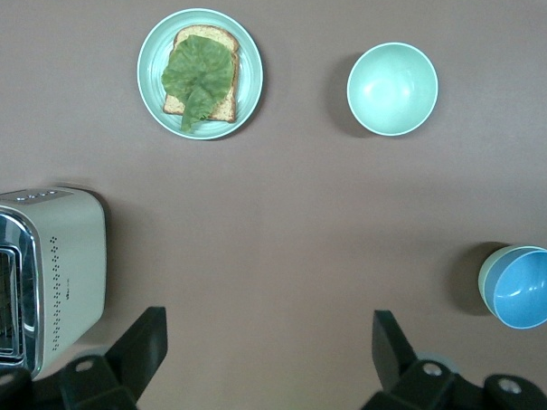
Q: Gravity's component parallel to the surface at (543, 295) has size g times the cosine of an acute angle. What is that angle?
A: 35 deg.
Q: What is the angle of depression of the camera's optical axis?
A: 79 deg.
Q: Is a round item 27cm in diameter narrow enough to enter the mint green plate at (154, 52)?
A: No.
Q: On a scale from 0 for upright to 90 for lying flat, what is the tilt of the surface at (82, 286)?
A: 0 deg.
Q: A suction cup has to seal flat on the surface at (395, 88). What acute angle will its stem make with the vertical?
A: 8 deg.
